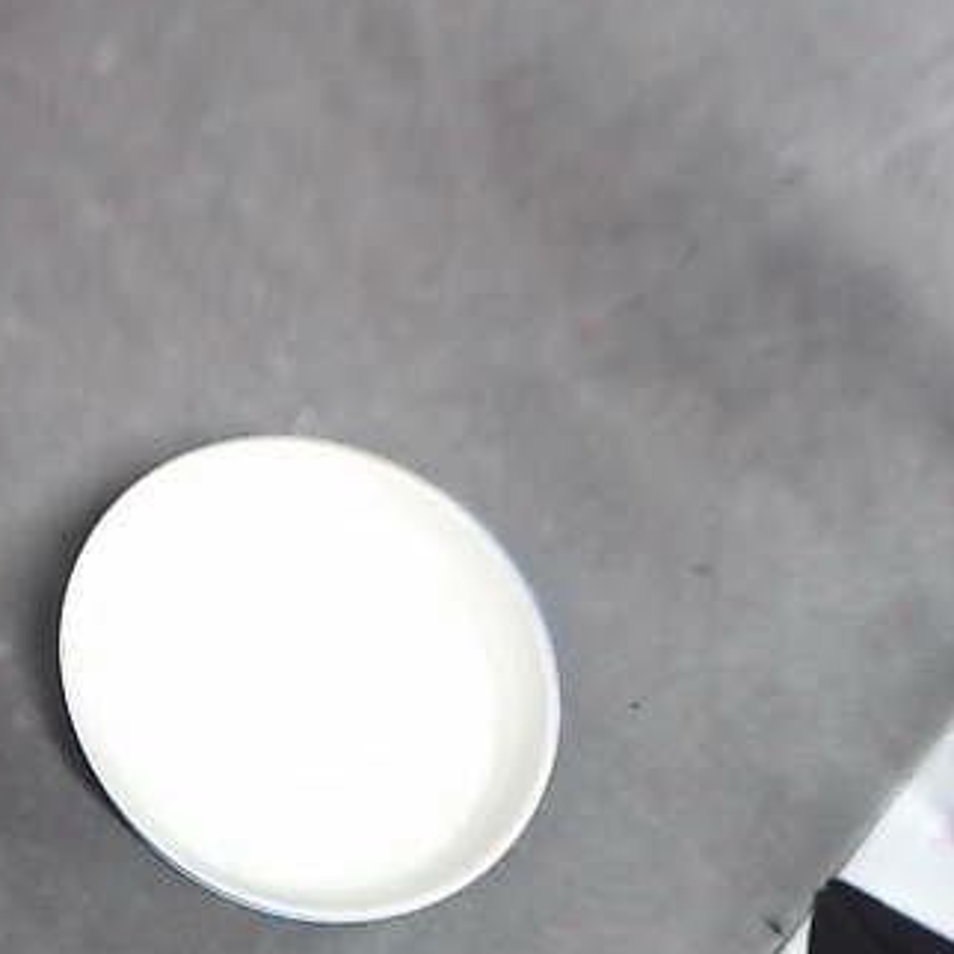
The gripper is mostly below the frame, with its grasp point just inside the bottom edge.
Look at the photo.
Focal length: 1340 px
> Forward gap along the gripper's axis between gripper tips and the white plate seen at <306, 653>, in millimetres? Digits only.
404
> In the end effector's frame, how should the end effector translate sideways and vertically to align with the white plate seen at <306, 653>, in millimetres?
left 6, down 141
